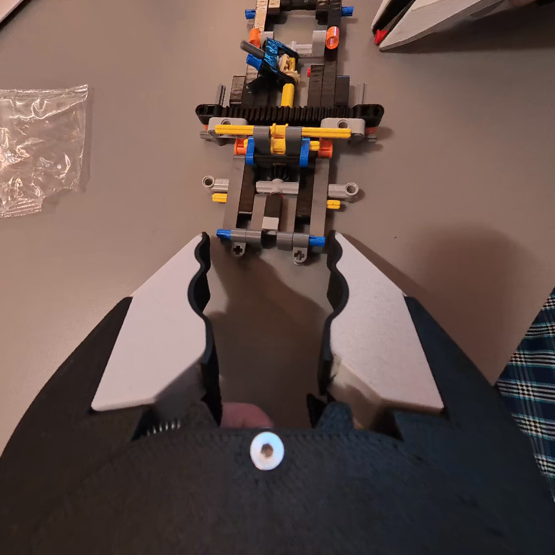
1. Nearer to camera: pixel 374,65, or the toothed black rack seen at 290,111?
toothed black rack seen at 290,111
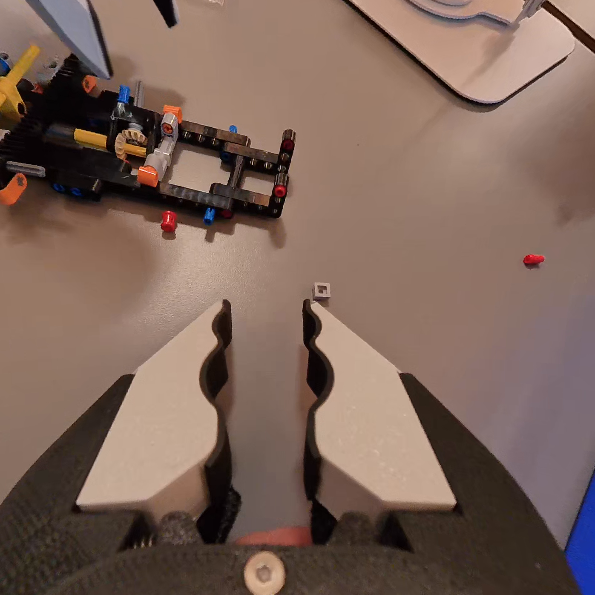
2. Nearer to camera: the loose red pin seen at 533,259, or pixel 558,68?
loose red pin seen at 533,259
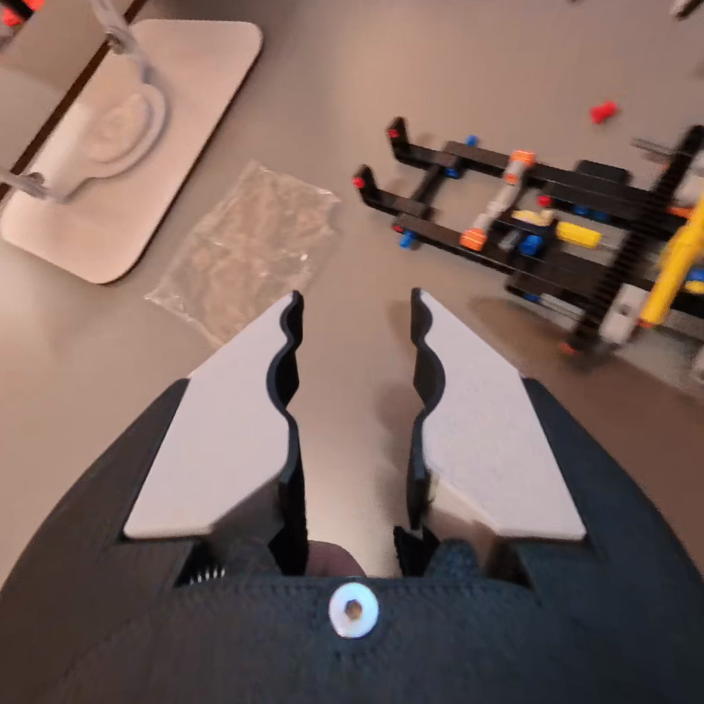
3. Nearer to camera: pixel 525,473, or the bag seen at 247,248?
pixel 525,473
